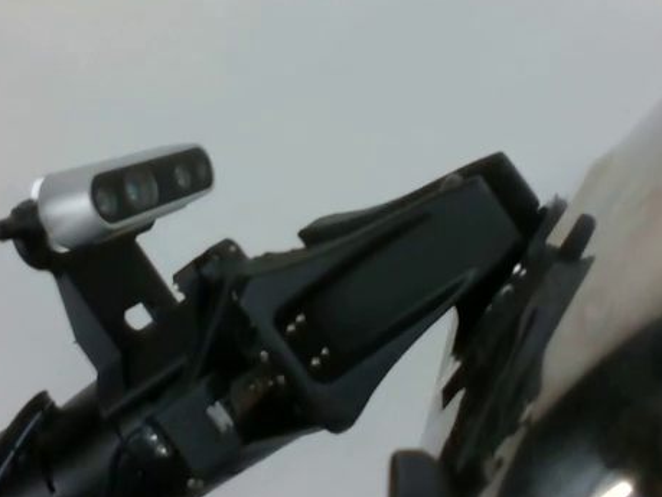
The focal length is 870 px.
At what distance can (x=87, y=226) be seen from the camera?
0.268 metres

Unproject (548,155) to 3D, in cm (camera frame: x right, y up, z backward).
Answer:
(15.4, 6.6, -63.6)

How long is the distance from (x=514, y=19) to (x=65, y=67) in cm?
30.6

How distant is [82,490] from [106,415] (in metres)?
0.028

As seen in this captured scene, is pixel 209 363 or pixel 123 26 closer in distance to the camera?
pixel 209 363

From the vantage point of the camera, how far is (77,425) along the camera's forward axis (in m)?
0.250

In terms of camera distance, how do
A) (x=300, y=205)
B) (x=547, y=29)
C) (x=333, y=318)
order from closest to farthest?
(x=333, y=318) → (x=547, y=29) → (x=300, y=205)

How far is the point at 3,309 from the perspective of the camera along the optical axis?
2.257ft

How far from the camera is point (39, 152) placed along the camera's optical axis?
0.638 meters

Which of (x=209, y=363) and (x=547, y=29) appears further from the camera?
(x=547, y=29)

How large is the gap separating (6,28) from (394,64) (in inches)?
10.58

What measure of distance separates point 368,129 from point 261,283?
1.476 feet

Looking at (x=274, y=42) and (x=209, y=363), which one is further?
(x=274, y=42)

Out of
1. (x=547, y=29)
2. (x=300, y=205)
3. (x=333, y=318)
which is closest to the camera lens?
(x=333, y=318)

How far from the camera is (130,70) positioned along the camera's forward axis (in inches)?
24.34

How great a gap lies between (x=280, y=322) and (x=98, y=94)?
1.497 feet

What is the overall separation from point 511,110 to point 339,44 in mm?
124

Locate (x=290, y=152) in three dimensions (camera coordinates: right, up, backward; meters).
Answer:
(-0.030, 0.072, -0.653)

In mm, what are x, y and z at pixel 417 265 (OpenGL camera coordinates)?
(22, -4, -221)

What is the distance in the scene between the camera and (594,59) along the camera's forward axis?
549mm

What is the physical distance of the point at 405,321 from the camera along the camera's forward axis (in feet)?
0.715

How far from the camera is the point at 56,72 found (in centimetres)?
61.7

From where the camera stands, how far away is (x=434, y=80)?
0.598 metres
